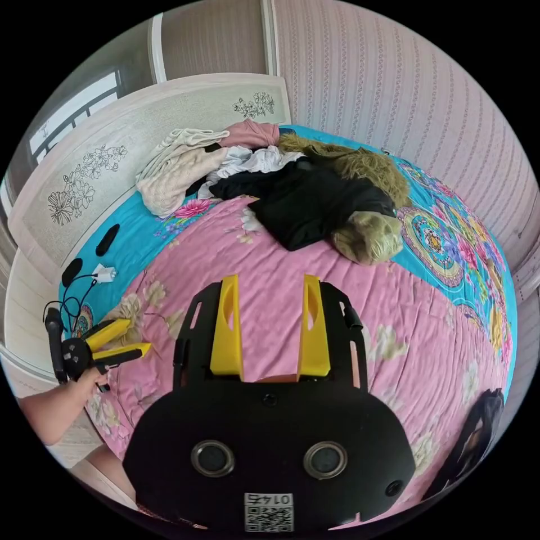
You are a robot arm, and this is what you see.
Can you see an olive fuzzy garment? (Y/N) Y
Estimate how far from the lens pixel [171, 301] is. Answer in m. Number only. 0.281
Where in the image do you see a black garment, and how far from the camera (in m)? [306, 205], 0.341 m
